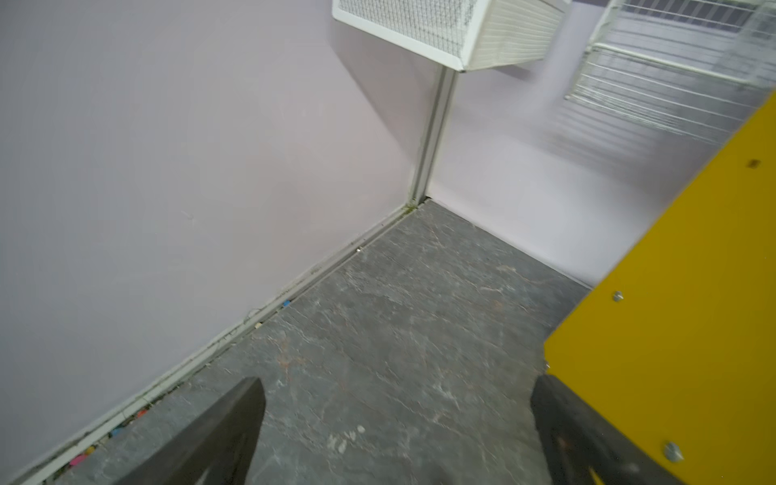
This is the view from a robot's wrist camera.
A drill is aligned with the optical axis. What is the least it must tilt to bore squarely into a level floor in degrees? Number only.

50

